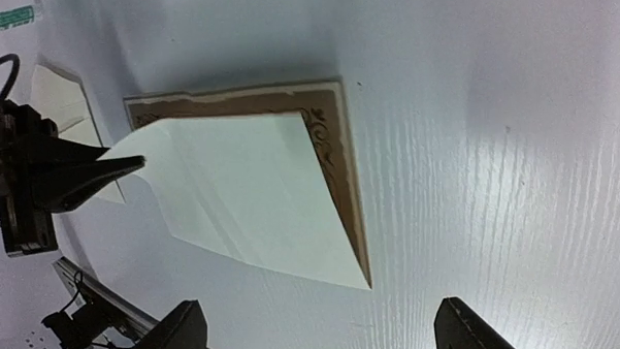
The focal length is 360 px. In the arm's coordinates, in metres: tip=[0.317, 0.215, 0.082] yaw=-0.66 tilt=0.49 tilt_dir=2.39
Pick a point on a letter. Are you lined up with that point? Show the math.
Letter: pixel (248, 190)
Spot straight below the gripper: (406, 183)
Gap right in the picture ~ -0.097 m
Gap up in the picture ~ -0.031 m
Picture right, in the arm's axes = (cos(yaw), sin(yaw)) = (cos(-0.66), sin(-0.66)) = (0.790, -0.613)
Picture up, in the arm's axes = (-sin(yaw), cos(yaw)) = (0.613, 0.790)
Move = gap right * picture right + gap up * picture up = -0.097 * (0.790, -0.613) + (-0.031) * (0.613, 0.790) = (-0.096, 0.035) m
New position = tip + move = (0.317, 0.215) + (-0.096, 0.035) = (0.221, 0.250) m
Distance to move = sqrt((-0.096)**2 + 0.035**2) = 0.102 m
Lined up (within 0.02 m)? 0.102 >= 0.02, so no
